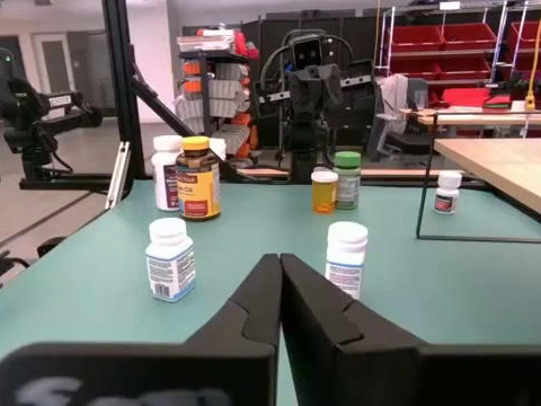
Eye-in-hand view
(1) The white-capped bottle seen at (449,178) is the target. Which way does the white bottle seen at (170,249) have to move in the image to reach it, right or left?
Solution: Right
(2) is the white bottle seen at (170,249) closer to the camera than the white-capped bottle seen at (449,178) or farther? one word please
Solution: Closer
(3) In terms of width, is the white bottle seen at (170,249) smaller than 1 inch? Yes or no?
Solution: No
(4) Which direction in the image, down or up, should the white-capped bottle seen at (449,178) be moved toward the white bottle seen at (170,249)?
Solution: Down
